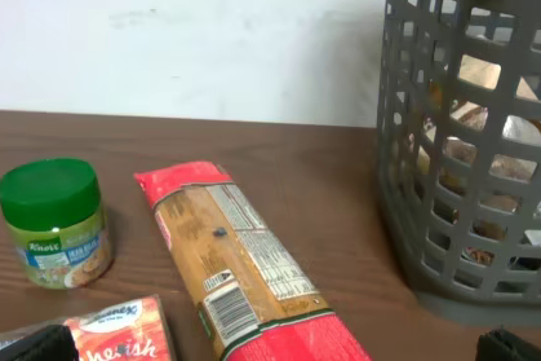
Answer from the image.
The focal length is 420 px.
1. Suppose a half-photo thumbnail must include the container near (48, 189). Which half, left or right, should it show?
left
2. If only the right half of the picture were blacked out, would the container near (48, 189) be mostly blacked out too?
no
